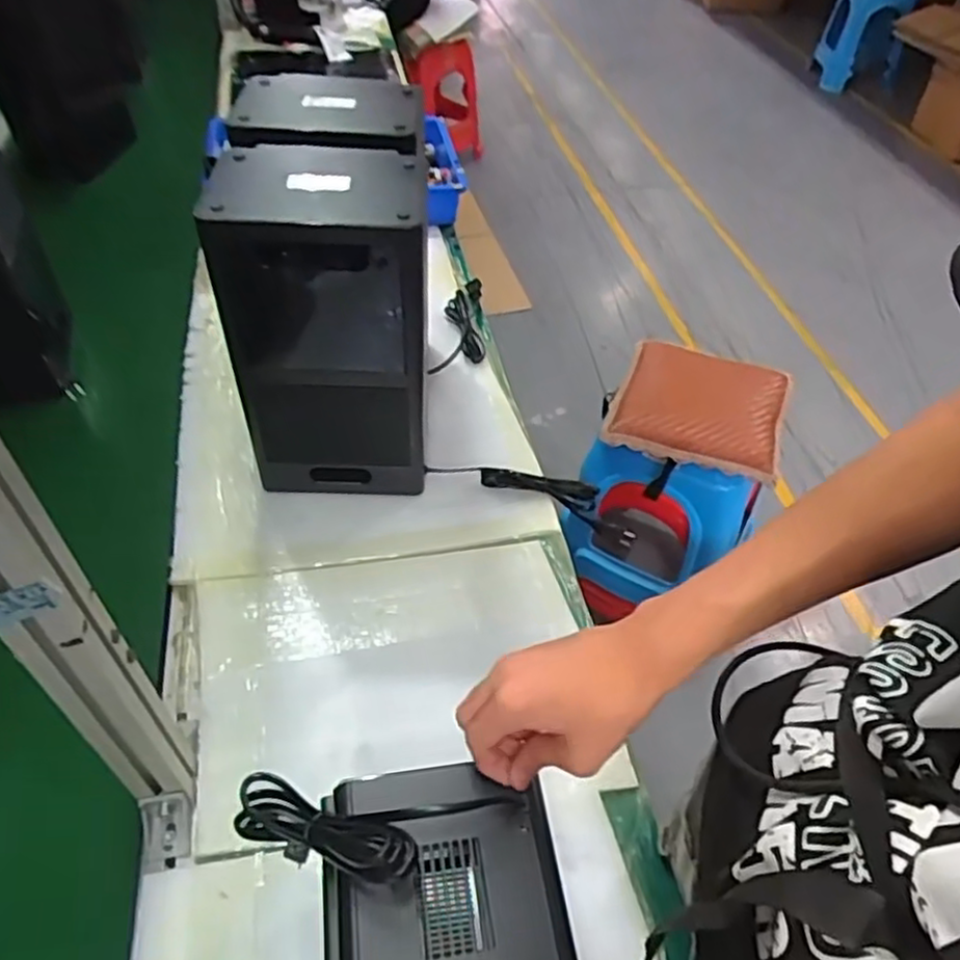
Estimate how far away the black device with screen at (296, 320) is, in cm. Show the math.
Opposite edges: (304, 145), (304, 492)
True span ≈ 36.9 cm
Span in pixels = 492 − 145 = 347 px
Focal length ≈ 740 px
Distance from the camera = focal length × true span ÷ span in pixels = 740 × 36.9 ÷ 347 = 78.7 cm
